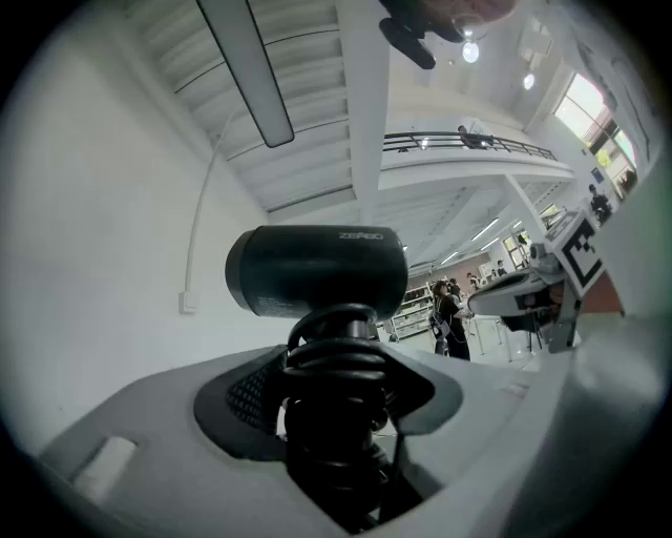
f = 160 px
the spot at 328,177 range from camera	1.59 metres.
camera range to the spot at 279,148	1.16 metres.
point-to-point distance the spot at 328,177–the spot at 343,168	0.19 metres.
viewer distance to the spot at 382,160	1.60 metres.
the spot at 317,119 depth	0.99 metres.
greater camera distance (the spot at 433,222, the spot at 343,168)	The spot at 433,222.
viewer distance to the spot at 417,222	2.95 metres.
